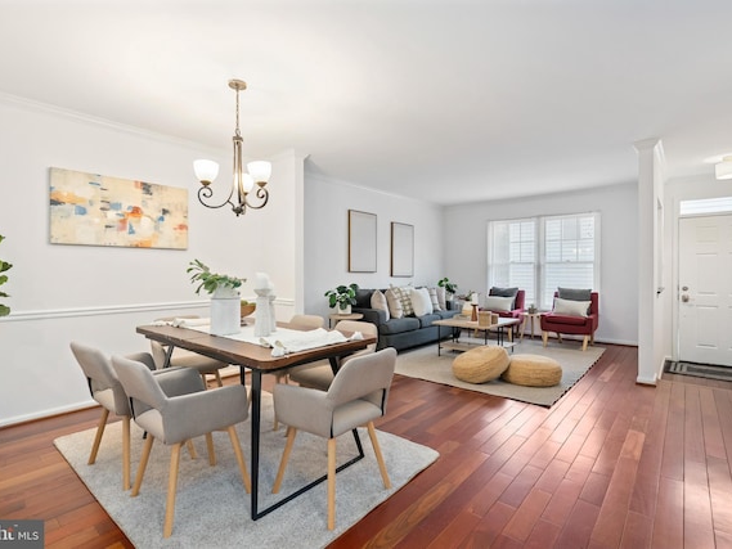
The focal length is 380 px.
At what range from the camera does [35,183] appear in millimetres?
3104

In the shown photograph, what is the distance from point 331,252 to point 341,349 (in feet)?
12.5

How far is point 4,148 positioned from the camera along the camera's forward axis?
2.97 metres

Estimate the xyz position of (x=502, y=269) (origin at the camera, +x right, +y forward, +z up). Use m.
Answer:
(2.69, 7.54, 0.10)

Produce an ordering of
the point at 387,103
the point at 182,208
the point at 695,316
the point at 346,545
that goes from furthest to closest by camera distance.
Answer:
1. the point at 695,316
2. the point at 182,208
3. the point at 387,103
4. the point at 346,545

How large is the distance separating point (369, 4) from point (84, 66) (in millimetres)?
1970

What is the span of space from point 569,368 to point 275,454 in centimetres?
383

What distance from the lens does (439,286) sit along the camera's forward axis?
756 centimetres

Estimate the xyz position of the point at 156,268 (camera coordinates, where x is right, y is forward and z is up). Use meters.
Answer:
(-2.08, 3.80, 0.07)

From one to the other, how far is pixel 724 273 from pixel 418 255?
14.8 ft

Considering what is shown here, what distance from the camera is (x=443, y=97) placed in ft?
9.84

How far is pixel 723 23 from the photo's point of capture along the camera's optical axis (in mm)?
2088

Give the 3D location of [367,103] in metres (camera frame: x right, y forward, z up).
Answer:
(0.01, 3.12, 1.40)

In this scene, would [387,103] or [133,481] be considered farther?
[387,103]

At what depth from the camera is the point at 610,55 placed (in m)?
2.40

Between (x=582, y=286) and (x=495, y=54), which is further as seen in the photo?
(x=582, y=286)

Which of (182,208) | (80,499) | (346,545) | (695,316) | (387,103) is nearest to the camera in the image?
(346,545)

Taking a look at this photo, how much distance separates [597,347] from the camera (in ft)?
19.9

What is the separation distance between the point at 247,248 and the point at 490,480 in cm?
350

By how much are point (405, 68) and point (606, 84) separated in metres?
1.50

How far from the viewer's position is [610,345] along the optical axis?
629cm

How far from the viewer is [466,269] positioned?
8.00 meters

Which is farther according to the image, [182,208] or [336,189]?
[336,189]
